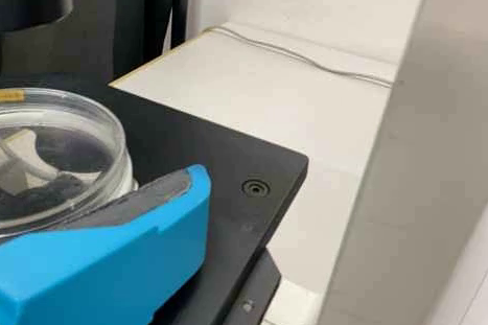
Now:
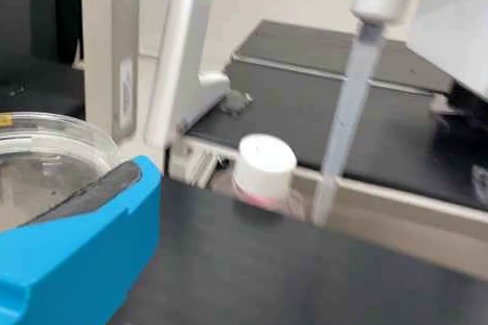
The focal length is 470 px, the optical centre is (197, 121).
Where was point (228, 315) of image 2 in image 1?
out of view
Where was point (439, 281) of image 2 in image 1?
out of view
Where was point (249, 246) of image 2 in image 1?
out of view
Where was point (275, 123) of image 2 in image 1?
out of view
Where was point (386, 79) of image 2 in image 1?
out of view
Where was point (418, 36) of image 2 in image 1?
out of view
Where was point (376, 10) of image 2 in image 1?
out of view
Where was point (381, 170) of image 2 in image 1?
out of view
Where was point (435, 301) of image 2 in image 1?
out of view
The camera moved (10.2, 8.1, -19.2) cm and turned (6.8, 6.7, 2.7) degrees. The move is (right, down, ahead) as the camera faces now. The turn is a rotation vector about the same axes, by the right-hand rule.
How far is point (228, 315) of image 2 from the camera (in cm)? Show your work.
Same point in image 1: out of view, so can't triangulate
Estimated depth ~ 23.0 cm
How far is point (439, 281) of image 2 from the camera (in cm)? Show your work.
Same point in image 1: out of view, so can't triangulate
Estimated depth ~ 26.8 cm
